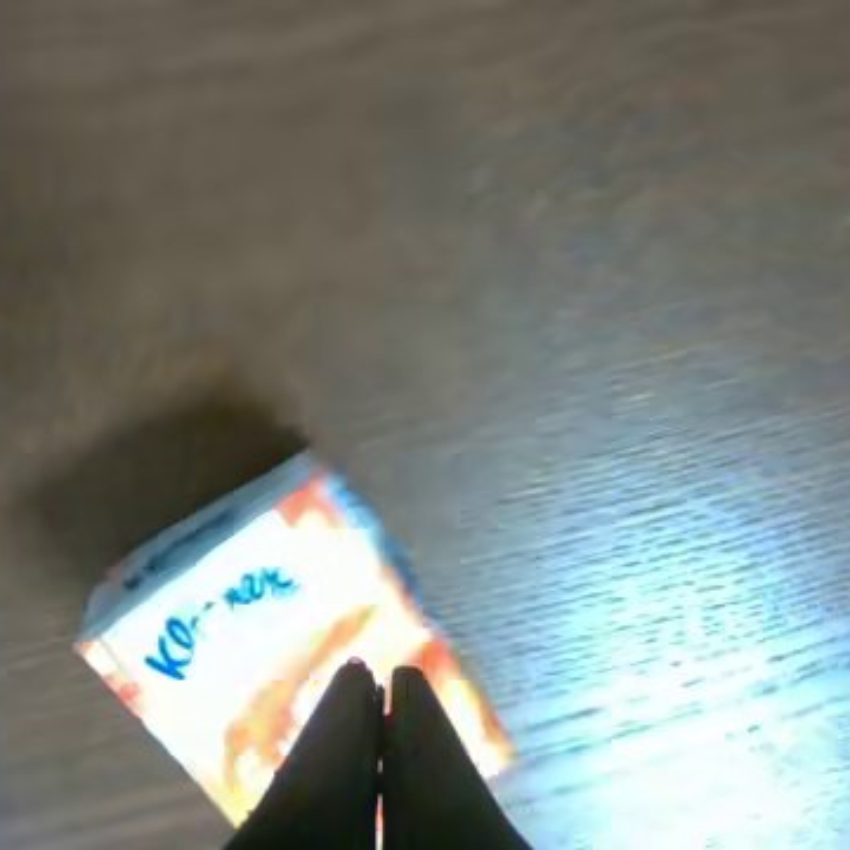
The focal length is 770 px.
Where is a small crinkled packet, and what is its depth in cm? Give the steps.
Pixel: (260, 593)
Endpoints: (165, 747), (414, 603)
Size in the image = √((414 − 165)² + (747 − 603)²) = 288 px
True size ≈ 5.0 cm
Depth = focal length × true size ÷ size in the image = 770 × 5.0 ÷ 288 = 13.4 cm
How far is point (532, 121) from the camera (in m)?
0.151
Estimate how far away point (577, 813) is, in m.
0.191
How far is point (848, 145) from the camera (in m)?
0.162
